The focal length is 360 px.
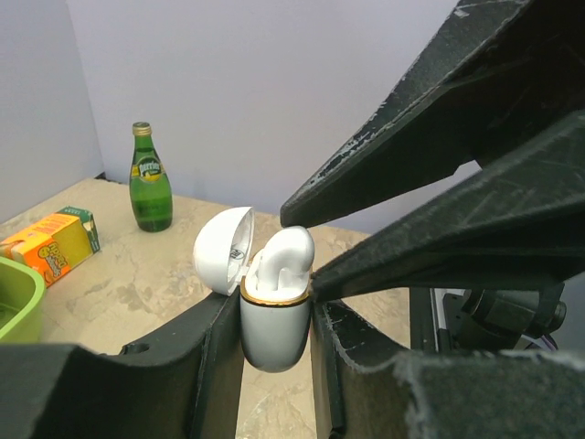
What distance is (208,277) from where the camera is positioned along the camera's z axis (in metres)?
0.104

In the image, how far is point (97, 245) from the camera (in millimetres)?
567

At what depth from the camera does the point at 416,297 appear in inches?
21.62

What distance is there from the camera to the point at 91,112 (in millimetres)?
762

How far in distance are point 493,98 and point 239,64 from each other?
610 millimetres

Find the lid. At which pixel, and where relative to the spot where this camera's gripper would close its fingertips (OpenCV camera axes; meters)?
(222,249), offset (-0.014, -0.017, -0.046)

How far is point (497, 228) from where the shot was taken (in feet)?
0.238

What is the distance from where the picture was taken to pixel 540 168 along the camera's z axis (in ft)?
0.226

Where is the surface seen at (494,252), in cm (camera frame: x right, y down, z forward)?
(5.0, 0.8, 9.0)

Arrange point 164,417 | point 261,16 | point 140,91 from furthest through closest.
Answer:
1. point 140,91
2. point 261,16
3. point 164,417

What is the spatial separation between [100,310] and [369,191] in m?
0.475

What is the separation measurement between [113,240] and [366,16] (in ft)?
1.796

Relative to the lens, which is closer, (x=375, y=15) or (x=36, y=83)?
(x=375, y=15)

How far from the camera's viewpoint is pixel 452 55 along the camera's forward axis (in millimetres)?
87

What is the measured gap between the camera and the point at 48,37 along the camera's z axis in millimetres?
631

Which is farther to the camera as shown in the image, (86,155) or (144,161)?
(86,155)

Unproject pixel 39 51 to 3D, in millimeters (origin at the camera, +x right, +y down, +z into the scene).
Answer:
(-456, -301, 621)

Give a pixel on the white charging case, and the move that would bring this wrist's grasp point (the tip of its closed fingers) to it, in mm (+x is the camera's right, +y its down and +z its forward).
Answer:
(272,337), offset (1, 9, -45)
